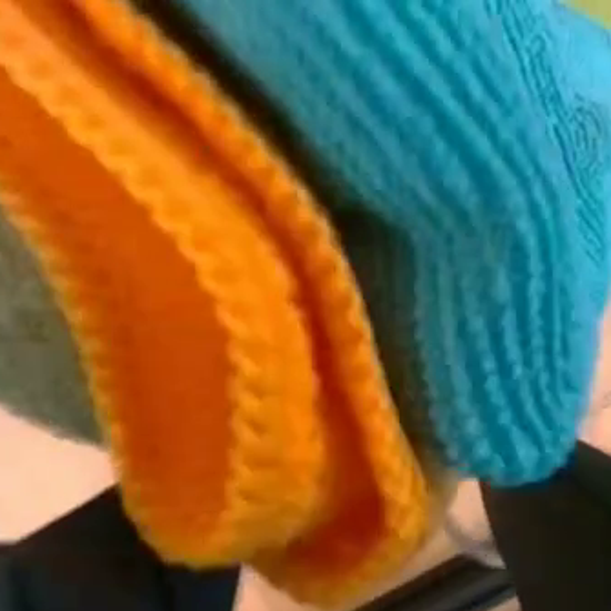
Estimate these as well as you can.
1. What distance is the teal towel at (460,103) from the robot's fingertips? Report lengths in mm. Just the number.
66
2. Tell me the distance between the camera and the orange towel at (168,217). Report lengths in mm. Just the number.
55
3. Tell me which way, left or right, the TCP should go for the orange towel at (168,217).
left
